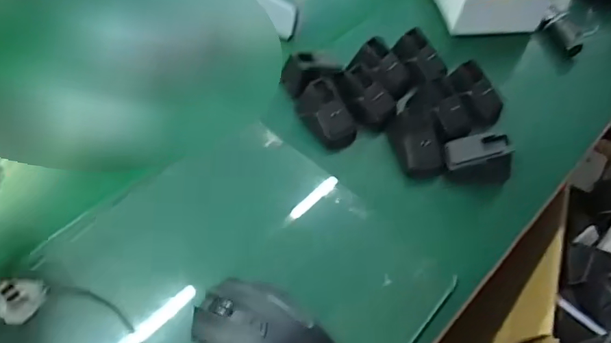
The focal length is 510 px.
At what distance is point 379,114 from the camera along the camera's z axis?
0.53 meters

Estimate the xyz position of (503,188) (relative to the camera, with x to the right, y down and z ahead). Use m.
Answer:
(0.201, 0.018, 0.518)

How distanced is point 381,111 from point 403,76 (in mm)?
73

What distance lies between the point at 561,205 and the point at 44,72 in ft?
1.98

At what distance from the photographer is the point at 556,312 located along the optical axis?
486mm

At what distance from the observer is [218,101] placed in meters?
0.58

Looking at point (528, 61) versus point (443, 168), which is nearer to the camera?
point (443, 168)

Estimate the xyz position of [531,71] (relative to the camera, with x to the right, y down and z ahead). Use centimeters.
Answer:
(28.4, -12.5, 64.1)

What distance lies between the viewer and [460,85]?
0.54 m

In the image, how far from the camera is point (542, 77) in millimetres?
640

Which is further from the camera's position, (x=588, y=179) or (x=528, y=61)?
(x=588, y=179)

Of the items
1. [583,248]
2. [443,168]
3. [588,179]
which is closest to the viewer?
[443,168]

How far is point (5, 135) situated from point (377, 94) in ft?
1.22

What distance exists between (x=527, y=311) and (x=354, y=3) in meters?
0.45

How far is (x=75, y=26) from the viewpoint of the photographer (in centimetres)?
63.3

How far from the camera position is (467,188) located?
508mm

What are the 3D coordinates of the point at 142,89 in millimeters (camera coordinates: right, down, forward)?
(-188, -94, 579)

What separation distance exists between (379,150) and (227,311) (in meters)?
0.24

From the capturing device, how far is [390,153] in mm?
528

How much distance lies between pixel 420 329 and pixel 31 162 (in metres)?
0.40

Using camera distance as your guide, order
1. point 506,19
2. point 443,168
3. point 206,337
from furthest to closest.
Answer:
point 506,19 > point 443,168 > point 206,337

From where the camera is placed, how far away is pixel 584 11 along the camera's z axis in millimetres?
697

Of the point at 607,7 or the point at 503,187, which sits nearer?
the point at 503,187
